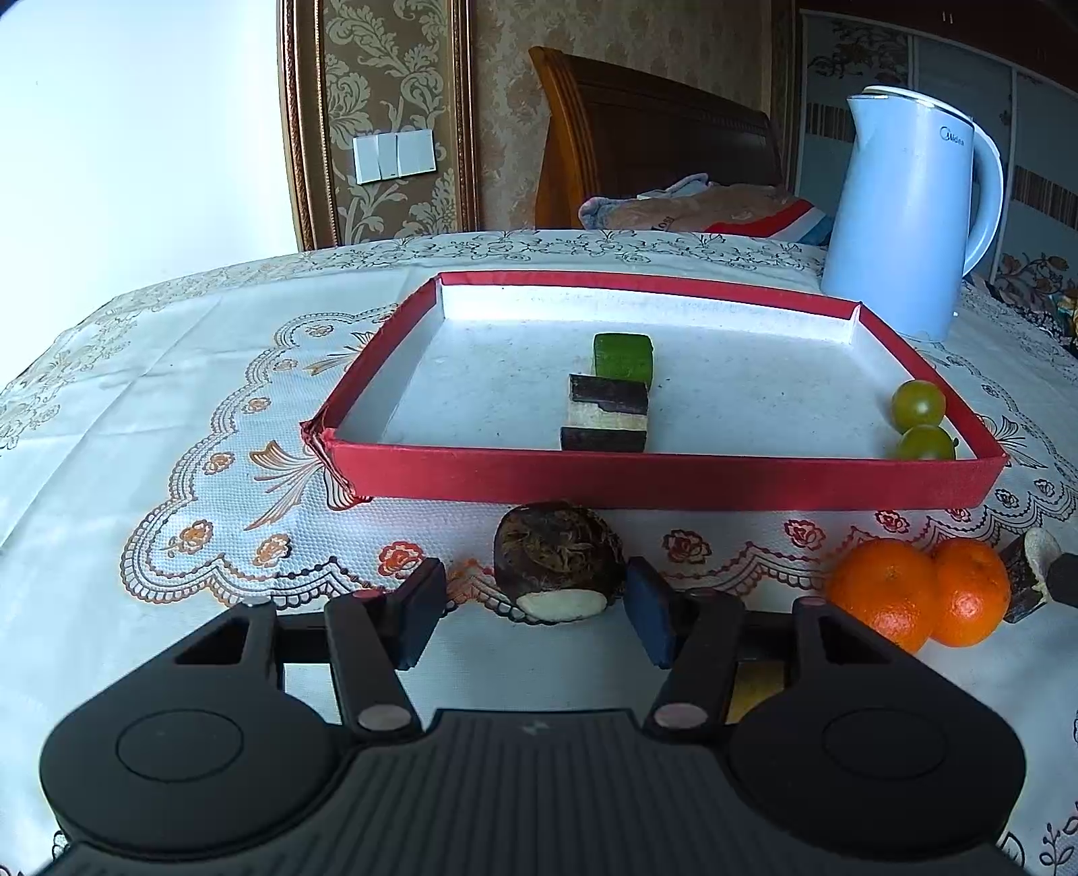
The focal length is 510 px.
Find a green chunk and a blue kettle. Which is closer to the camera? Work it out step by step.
Green chunk: pixel (623, 357), depth ≈ 23.9 cm
Blue kettle: pixel (903, 247), depth ≈ 33.7 cm
Compare the depths: 23.9 < 33.7
Closer: green chunk
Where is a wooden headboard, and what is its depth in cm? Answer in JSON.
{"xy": [626, 132], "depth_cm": 118.6}
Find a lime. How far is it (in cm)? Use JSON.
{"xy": [926, 442], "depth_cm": 18.5}
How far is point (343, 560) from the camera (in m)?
0.178
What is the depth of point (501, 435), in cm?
24.0
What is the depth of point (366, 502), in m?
0.204
